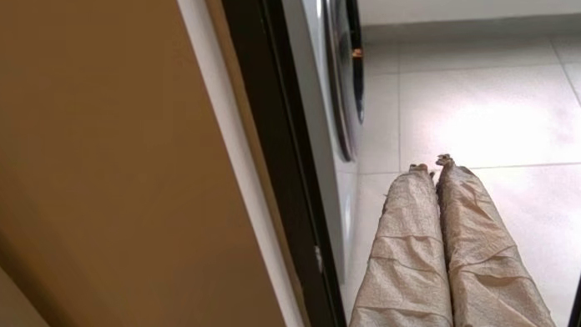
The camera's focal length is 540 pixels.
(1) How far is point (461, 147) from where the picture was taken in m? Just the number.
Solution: 1.650
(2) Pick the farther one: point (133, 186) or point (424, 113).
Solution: point (424, 113)
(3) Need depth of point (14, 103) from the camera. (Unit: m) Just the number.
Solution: 0.542
